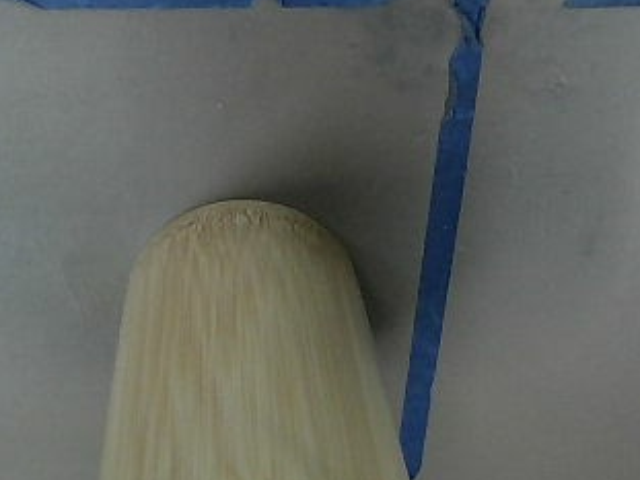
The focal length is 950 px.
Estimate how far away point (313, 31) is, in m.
0.280
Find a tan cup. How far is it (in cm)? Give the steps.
Location: (245, 384)
Endpoints: (105, 447), (382, 393)
Size in pixels = √((382 − 105)² + (447 − 393)²) = 282 px
Physical size ≈ 7.3 cm
Distance = focal length × physical size ÷ size in pixels = 950 × 7.3 ÷ 282 = 24.6 cm
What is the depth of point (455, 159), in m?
0.301
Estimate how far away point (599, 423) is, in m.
0.357
